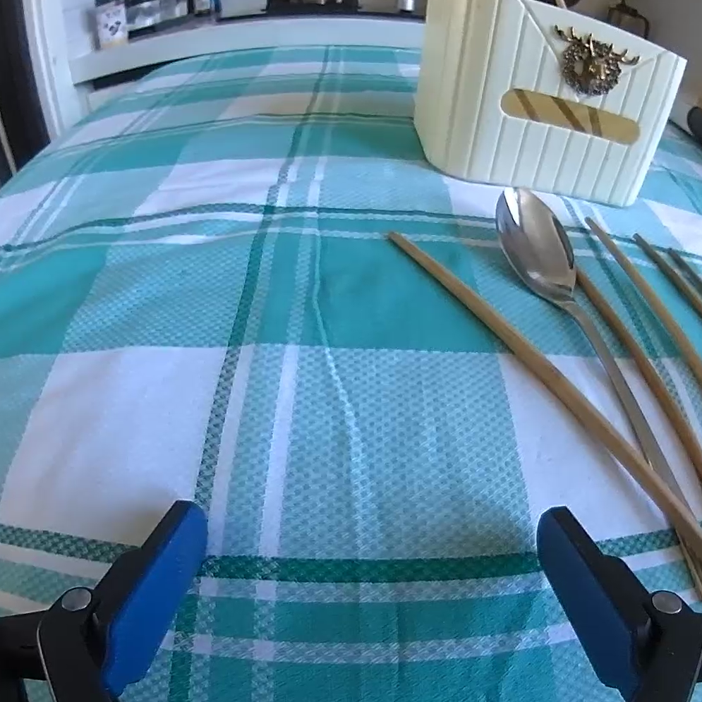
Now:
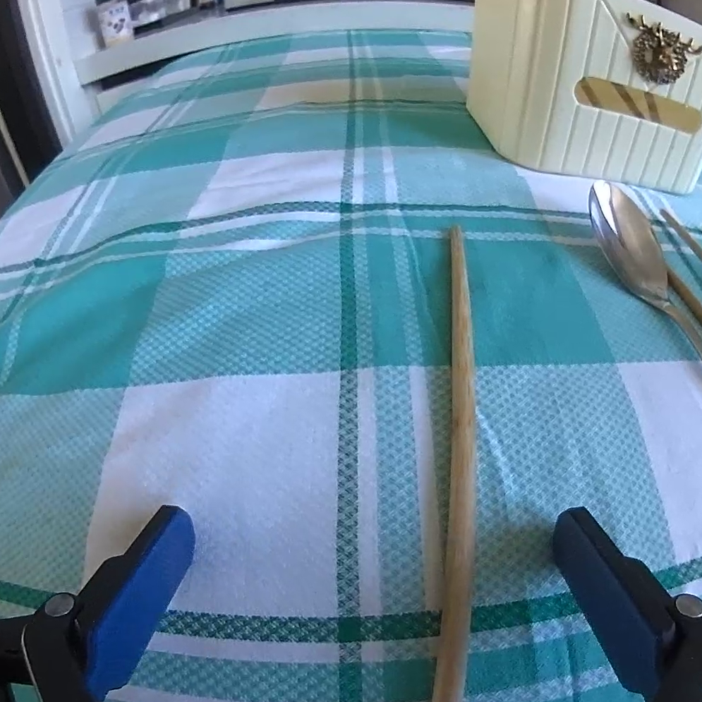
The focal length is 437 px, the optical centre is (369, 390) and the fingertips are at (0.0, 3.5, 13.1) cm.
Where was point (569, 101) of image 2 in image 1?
[495, 112]
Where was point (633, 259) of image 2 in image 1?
[535, 258]
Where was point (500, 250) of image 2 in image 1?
[403, 249]
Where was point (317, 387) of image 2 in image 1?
[206, 359]
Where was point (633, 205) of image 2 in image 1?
[544, 208]
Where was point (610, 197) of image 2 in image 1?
[518, 199]
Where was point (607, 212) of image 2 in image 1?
[514, 213]
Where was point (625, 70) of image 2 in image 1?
[554, 82]
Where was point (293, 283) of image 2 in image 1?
[206, 273]
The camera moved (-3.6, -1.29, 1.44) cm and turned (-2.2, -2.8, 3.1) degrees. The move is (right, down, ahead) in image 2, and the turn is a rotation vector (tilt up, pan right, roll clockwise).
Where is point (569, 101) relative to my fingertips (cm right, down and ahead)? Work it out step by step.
Match in image 1: (495, 112)
Lens distortion: too large to triangulate
Estimated depth ≈ 18.2 cm
Right of the camera ≈ 11.0 cm
Down from the camera ≈ -15.9 cm
Offset = (right, down, depth) - fingertips = (11.0, -15.9, 18.2) - (0.0, 3.5, 13.1) = (11.0, -19.4, 5.1) cm
Is that point where the fingertips would close? no
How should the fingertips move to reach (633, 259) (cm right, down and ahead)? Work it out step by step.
Match in image 1: (535, 258)
Lens distortion: too large to triangulate
Estimated depth ≈ 16.0 cm
Right of the camera ≈ 11.6 cm
Down from the camera ≈ -5.7 cm
Offset = (right, down, depth) - fingertips = (11.6, -5.7, 16.0) - (0.0, 3.5, 13.1) = (11.6, -9.2, 2.9) cm
Is that point where the fingertips would close? no
